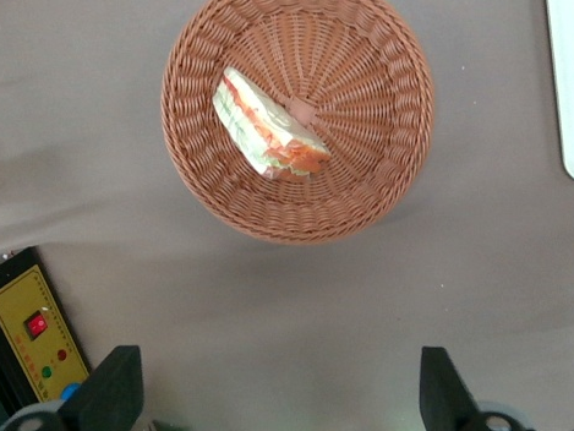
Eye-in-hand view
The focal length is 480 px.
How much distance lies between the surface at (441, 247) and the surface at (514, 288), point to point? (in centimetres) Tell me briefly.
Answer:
Taking depth into account, the surface at (441, 247) and the surface at (514, 288) are 11.6 cm apart.
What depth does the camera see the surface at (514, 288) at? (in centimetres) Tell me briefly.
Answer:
In this image, the depth of the surface at (514, 288) is roughly 60.8 cm.
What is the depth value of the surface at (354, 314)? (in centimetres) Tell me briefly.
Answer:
The depth of the surface at (354, 314) is 63.5 cm.
